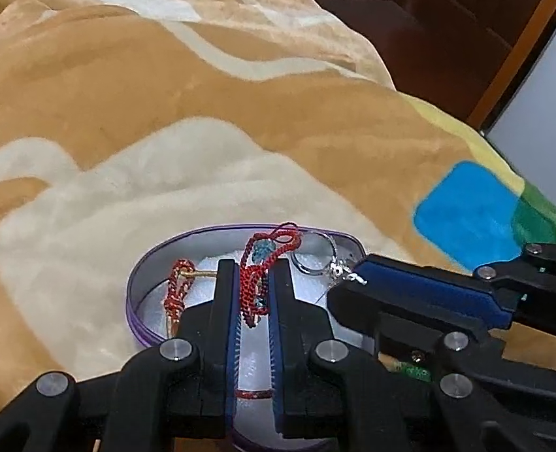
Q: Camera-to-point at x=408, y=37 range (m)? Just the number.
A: 1.707
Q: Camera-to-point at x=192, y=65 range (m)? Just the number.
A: 0.241
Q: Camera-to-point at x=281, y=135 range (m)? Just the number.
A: 0.242
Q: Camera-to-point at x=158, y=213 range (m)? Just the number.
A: 0.195
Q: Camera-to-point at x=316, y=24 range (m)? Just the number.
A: 0.502
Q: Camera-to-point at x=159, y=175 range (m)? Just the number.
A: 0.204
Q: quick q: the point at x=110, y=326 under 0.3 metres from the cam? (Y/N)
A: Y.
